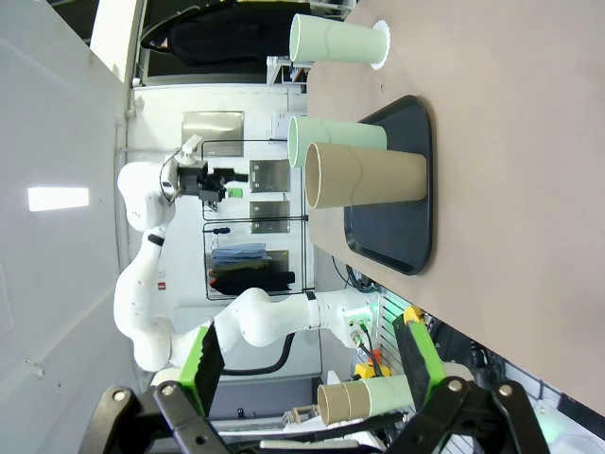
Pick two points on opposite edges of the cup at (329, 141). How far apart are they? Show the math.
Physical size ~ 17.2 cm
Edge pixels: (287, 141), (387, 141)
Apparent size = 387 - 287 = 100 px
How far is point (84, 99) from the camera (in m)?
2.704
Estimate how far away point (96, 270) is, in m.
3.143
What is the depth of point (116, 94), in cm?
362.0
